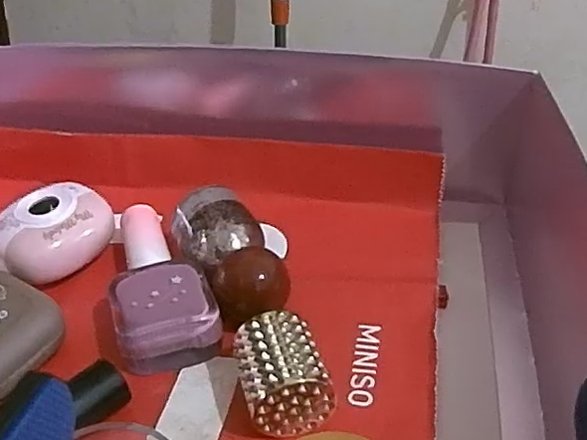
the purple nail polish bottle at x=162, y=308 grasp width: 3.4 cm
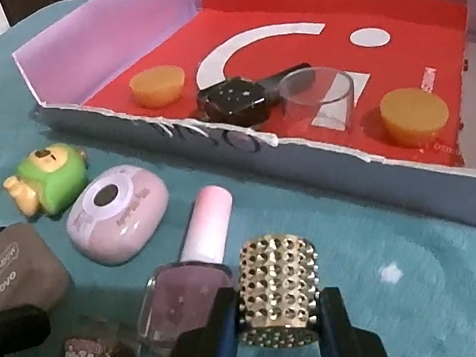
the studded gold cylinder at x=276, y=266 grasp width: 2.3 cm
